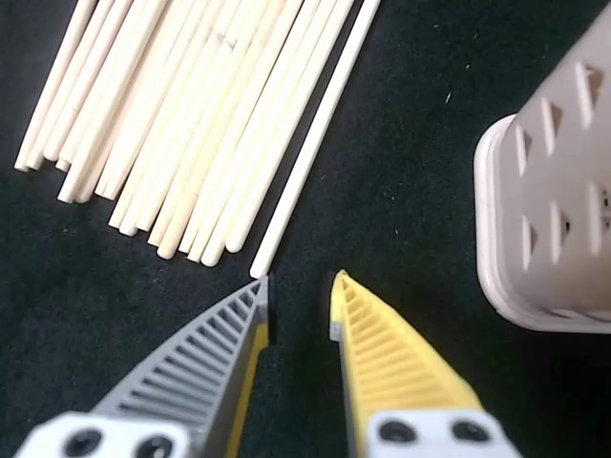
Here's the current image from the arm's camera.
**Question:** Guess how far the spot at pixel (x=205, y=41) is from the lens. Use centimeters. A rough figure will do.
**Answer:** 17 cm

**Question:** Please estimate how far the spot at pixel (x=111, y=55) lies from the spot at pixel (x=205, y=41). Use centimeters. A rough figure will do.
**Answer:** 4 cm

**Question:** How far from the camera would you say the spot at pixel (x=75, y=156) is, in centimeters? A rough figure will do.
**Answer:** 16 cm

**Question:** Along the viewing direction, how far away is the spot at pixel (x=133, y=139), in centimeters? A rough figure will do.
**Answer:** 16 cm

